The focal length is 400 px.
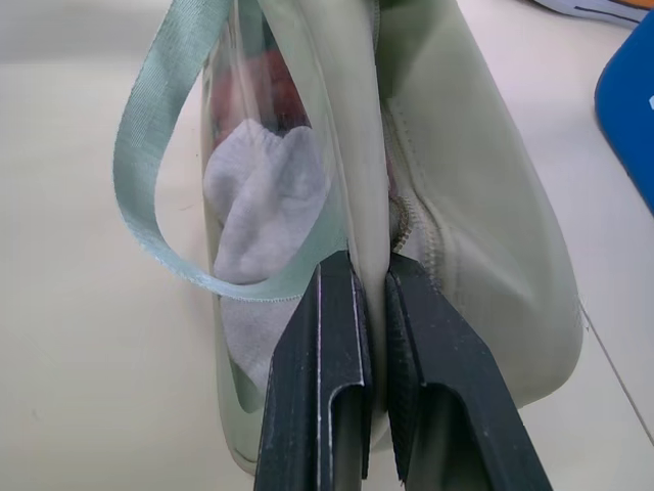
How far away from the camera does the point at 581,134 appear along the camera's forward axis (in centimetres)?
37.2

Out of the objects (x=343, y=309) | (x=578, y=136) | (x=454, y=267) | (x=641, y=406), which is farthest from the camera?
(x=578, y=136)

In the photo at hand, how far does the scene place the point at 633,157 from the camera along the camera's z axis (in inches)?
12.95

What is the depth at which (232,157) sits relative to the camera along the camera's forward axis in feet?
0.65

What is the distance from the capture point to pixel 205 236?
219 mm

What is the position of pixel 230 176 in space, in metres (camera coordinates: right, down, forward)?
(-0.045, -0.034, 0.196)

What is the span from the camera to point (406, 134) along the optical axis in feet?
0.40

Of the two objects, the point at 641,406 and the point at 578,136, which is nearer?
the point at 641,406

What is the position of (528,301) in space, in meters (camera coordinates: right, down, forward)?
(0.050, 0.014, 0.097)

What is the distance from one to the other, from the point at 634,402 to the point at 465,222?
0.22 m

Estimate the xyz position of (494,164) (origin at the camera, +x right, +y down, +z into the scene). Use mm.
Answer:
(48, -22, 111)

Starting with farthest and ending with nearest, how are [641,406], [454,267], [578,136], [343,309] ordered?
[578,136]
[641,406]
[454,267]
[343,309]

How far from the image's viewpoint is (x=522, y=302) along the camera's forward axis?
97 mm

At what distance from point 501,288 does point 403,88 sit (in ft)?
0.22

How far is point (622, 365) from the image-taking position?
249mm

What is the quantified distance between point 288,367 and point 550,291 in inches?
2.86

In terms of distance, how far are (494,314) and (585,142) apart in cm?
35.3

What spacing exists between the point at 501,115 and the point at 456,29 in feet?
0.10

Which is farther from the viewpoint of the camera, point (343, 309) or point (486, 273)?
point (486, 273)

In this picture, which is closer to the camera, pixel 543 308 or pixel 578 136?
pixel 543 308

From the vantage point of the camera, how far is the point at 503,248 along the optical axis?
102 millimetres

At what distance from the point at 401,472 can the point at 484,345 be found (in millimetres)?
28

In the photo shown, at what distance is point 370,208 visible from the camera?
82 mm
